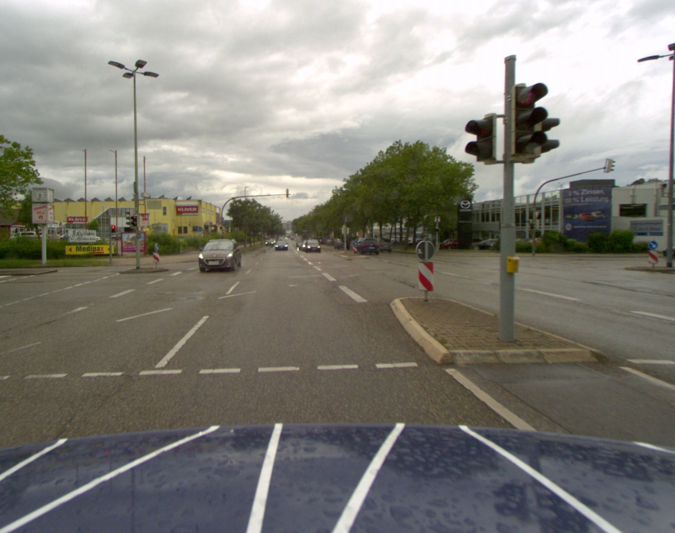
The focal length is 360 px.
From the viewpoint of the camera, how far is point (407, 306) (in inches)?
318

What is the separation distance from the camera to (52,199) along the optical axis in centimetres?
2199

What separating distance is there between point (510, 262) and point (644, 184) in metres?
59.2

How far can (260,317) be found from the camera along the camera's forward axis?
7.67 metres

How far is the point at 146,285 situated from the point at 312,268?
341 inches

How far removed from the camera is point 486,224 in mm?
55806

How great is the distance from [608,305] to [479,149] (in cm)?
693

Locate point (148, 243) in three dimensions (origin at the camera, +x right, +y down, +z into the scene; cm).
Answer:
(-1862, -216, 3264)

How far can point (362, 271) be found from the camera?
1758 centimetres

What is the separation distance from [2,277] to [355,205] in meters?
39.9

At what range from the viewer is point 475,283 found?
13378 millimetres

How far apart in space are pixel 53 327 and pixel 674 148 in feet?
84.9

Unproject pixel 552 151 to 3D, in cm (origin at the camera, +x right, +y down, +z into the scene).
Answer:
(244, -136, 460)

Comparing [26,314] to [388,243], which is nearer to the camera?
[26,314]

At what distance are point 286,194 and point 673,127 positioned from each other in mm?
25847

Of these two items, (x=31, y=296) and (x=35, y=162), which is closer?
(x=31, y=296)

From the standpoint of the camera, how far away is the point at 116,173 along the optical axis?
27.1 m

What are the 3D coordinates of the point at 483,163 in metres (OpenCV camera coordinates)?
(1.74, -1.29, 4.74)

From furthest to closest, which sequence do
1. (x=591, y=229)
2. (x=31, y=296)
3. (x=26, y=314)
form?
(x=591, y=229)
(x=31, y=296)
(x=26, y=314)

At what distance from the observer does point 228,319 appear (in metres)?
7.42

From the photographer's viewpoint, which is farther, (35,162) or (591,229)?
(591,229)

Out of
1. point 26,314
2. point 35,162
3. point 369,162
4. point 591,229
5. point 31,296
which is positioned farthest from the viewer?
point 369,162

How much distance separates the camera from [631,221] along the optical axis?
41.4 metres
